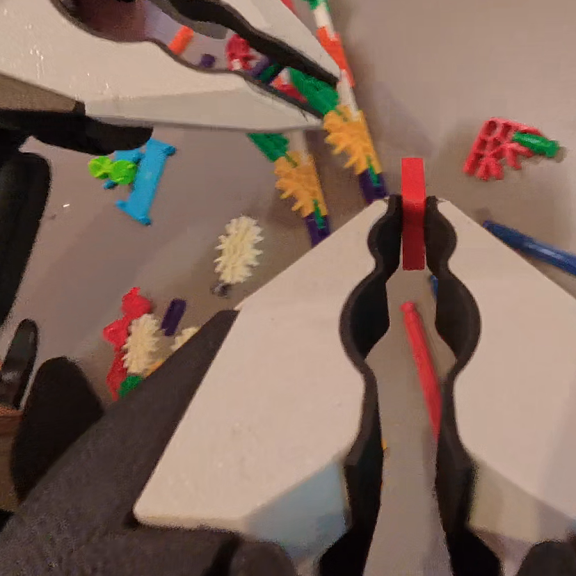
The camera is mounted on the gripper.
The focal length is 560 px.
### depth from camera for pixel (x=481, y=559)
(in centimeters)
Looks like 18.0 centimeters.

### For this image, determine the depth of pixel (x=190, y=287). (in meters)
About 0.371 meters.

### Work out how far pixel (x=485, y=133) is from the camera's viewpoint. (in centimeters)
Looks like 20.2 centimeters.

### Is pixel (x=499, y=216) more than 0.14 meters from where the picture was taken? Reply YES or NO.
YES

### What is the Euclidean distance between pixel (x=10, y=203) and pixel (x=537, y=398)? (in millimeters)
Looks like 637 millimeters.

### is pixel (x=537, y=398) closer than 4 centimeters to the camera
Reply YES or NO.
NO

